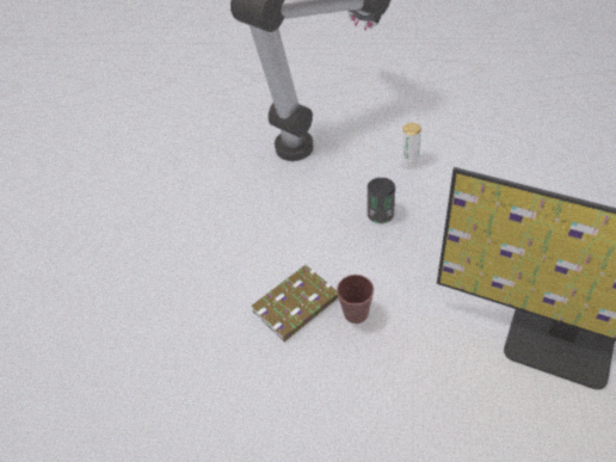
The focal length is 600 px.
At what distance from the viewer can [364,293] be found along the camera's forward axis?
1396 mm

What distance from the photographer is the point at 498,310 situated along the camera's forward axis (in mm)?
1390

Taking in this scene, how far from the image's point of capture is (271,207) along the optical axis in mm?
1668

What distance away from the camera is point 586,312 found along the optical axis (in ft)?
3.943

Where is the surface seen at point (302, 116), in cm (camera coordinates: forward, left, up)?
(168.6, 1.5, 32.4)

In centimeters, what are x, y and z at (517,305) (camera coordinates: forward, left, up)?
(128.3, -45.5, -16.0)

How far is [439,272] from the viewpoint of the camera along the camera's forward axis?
132.3 cm

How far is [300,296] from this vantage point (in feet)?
4.703

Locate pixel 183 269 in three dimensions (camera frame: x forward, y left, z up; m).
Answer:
(1.548, 0.321, -0.098)

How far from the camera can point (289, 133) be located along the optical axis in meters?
1.711

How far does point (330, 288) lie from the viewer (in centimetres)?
144.2

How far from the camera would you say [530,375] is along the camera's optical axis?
127.8 cm
